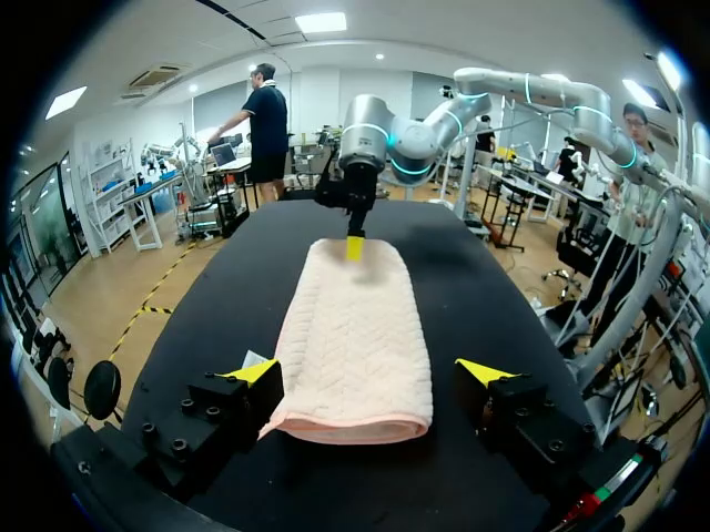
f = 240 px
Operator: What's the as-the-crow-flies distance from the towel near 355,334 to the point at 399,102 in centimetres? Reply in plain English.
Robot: Around 473 cm.
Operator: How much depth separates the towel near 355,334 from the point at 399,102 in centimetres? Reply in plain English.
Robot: 327 cm behind.
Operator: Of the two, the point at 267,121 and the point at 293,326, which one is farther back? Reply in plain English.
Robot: It's the point at 267,121.
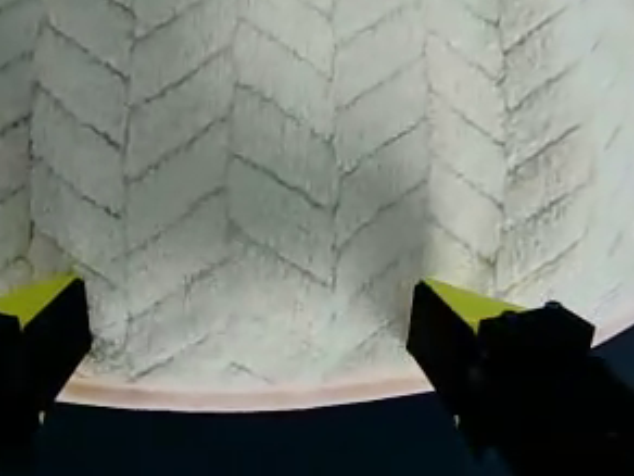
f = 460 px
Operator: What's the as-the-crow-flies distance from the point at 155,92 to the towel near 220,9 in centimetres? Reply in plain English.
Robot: Around 3 cm.
